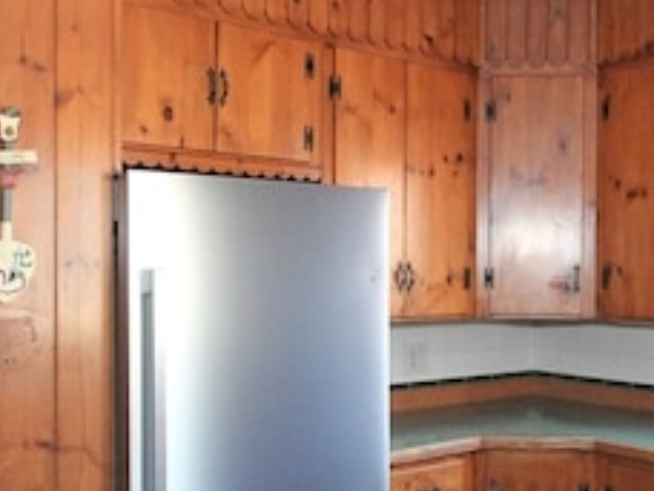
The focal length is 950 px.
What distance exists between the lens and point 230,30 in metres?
3.05

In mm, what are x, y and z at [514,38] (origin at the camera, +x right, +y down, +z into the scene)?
(704, -754, 3545)

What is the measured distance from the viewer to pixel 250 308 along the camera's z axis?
2531 millimetres

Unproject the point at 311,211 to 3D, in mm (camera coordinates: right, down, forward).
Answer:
(-29, -87, 2654)

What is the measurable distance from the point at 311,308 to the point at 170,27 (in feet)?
3.05

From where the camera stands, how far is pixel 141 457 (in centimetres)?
236

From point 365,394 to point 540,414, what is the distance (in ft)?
3.37

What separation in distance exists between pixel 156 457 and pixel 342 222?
815 mm

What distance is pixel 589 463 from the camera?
2.96m

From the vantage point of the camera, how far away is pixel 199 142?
9.76ft

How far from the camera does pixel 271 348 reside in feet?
8.37

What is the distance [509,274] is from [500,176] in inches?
14.2

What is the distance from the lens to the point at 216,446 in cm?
245

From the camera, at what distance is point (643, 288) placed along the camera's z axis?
3198 mm

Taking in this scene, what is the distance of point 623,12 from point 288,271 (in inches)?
64.6

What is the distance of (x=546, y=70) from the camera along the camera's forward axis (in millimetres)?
3496

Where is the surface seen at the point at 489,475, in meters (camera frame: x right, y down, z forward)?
(0.53, 0.75, 3.04)

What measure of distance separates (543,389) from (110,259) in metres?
2.11
